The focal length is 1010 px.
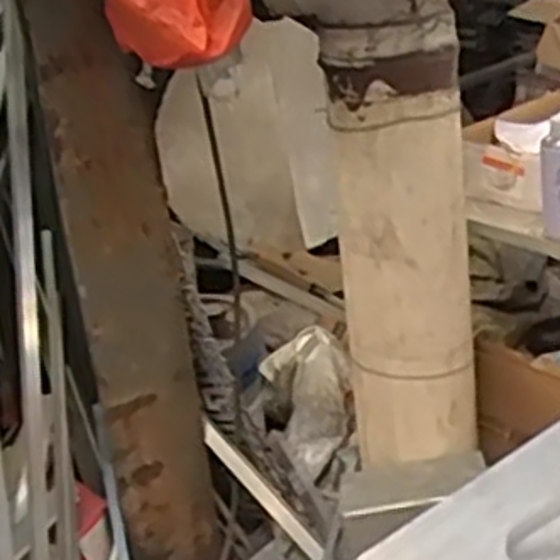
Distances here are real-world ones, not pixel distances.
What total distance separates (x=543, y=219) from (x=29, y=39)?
0.796m

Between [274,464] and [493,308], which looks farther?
[493,308]

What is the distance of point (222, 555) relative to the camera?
5.665ft

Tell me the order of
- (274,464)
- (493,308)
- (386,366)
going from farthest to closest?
(493,308)
(274,464)
(386,366)

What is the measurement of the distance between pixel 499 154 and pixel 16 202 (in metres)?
0.781

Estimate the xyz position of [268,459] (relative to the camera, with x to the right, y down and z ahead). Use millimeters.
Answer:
(-20, 312, 1784)

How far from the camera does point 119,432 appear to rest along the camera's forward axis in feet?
5.115

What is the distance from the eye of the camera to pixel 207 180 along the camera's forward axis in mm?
2581

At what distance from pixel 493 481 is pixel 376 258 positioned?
2.830ft

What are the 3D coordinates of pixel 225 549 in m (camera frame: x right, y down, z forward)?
(-0.090, 0.451, 1.734)

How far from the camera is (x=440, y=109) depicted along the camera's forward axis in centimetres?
142.1

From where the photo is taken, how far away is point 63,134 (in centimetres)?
137.8

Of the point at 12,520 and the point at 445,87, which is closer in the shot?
the point at 445,87

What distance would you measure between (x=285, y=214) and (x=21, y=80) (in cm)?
128.1

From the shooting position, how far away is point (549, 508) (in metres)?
0.603

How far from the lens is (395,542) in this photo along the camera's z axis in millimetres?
597

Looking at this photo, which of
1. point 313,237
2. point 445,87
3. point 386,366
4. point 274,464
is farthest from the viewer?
point 313,237

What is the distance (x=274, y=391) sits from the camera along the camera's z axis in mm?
1953

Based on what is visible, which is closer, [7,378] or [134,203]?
[134,203]

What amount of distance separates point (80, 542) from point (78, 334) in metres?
0.314

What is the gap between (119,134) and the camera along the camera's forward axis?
4.737 feet

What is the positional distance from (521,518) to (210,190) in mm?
2051

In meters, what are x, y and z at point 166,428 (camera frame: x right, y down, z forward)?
(-0.180, 0.236, 1.639)
